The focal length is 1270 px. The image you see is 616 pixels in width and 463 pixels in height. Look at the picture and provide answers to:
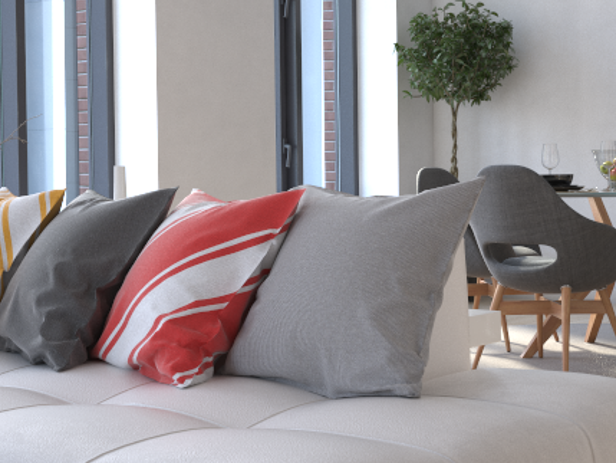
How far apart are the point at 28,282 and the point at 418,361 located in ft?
3.45

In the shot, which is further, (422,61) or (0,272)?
(422,61)

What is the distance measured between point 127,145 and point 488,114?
285 cm

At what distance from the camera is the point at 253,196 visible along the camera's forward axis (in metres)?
7.61

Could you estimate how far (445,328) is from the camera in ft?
9.41

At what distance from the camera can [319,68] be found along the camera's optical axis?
8.83 metres

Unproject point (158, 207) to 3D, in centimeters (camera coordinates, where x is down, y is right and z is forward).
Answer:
(-6, -35, 297)

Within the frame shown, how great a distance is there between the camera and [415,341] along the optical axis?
2462 millimetres

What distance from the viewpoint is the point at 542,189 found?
5.14 meters

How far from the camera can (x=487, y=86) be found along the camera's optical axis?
8525 mm

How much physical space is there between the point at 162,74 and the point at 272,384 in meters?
4.62

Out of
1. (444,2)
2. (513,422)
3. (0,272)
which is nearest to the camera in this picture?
(513,422)

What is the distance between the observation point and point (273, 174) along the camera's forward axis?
7.75 metres

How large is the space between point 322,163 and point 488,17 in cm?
153

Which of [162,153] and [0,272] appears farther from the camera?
[162,153]

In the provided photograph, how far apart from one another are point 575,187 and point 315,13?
3802 mm

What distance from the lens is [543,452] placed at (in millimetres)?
2202

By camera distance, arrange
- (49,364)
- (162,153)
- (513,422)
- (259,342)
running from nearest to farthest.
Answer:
(513,422)
(259,342)
(49,364)
(162,153)

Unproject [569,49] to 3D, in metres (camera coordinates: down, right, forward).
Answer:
(-1.21, 1.73, 8.41)

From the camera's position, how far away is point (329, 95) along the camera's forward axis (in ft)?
29.3

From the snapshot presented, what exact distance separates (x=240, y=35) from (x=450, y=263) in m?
5.15

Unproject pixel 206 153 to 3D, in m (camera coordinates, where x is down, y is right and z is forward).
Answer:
(-0.45, -0.58, 7.28)

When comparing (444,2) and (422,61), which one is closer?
(422,61)
